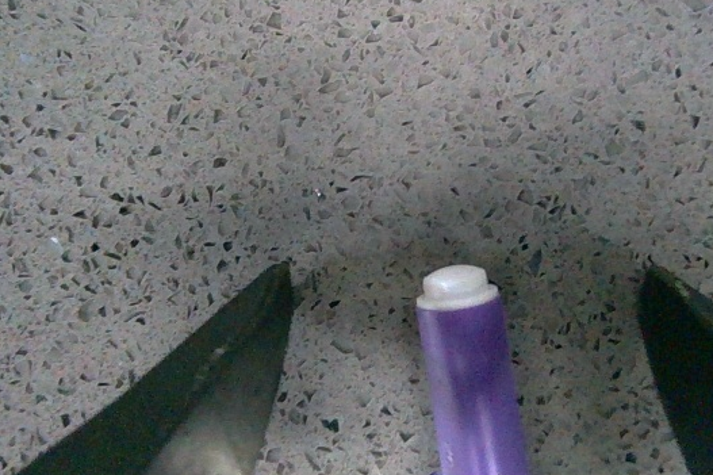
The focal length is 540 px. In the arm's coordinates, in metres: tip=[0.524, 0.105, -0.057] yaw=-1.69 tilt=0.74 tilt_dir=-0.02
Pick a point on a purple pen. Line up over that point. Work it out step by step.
Purple pen: at (459, 307)
Spot straight below the gripper: (457, 286)
Gap right in the image ≈ 0.000 m
Gap up in the image ≈ -0.003 m
Image right, in the arm's axes = (cos(yaw), sin(yaw)) = (cos(-1.69), sin(-1.69)) = (-0.119, -0.993)
Image up, in the arm's axes = (-sin(yaw), cos(yaw)) = (0.993, -0.119)
Move = gap right × image right + gap up × image up = 0.000 × (-0.119, -0.993) + (-0.003) × (0.993, -0.119) = (-0.003, 0.000) m
Target = tip + move = (0.524, 0.105) + (-0.003, 0.000) = (0.521, 0.105) m
Length of the move = √((-0.003)² + 0.000²) = 0.003 m
Lined up before moving (within 0.02 m)? 0.003 < 0.02, so yes
